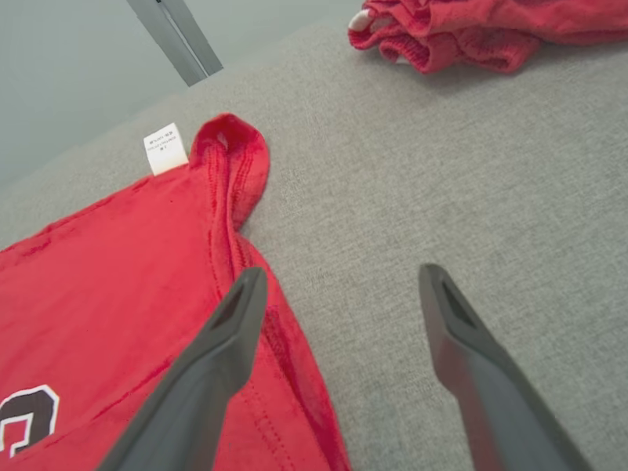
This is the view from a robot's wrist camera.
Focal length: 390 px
How far from the camera would you say the spot at 341,352 is?
0.163 m

distance from camera to the spot at 96,16?
0.613 m

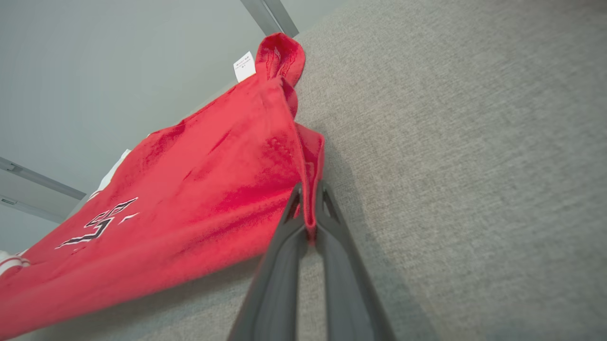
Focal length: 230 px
How far from the camera would you say the spot at 128,202 is?
0.229 m

distance from camera to the spot at 274,173?
0.124 m

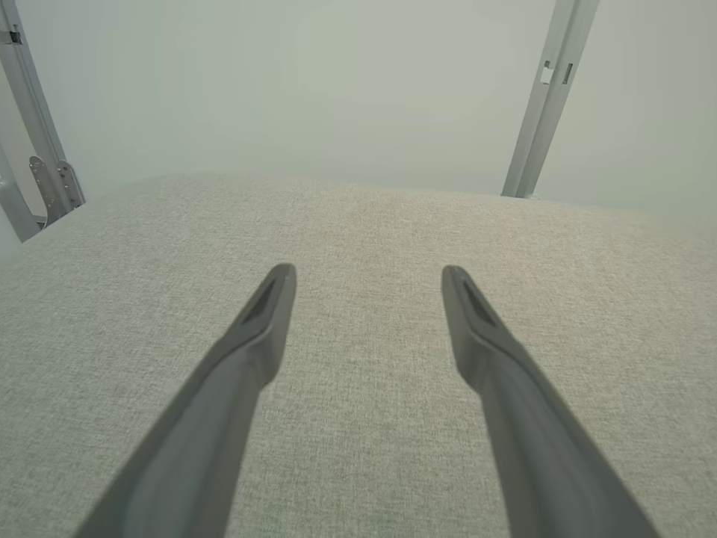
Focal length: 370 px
How far from the camera would you say the spot at 275,30 is?
0.619 m

distance from camera to the spot at 211,223?
0.352 m

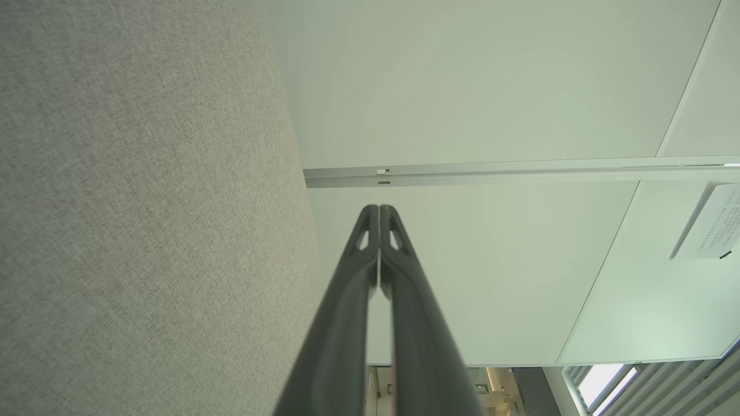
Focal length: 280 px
How far from the camera would you say the spot at 448,84 is?
0.662 m

distance from camera to the spot at 429,201?
0.841 m

